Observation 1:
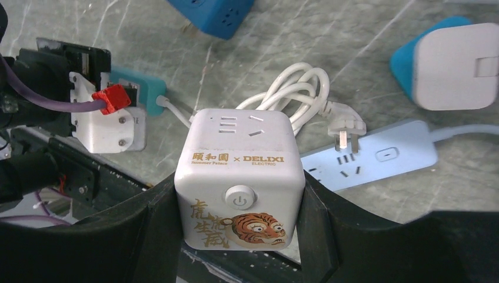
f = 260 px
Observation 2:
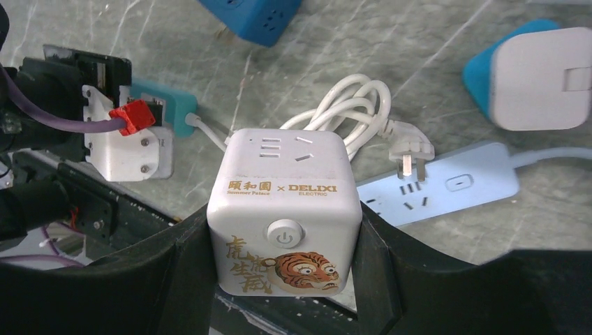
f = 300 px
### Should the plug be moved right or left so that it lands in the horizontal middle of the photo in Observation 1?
left

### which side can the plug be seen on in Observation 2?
right

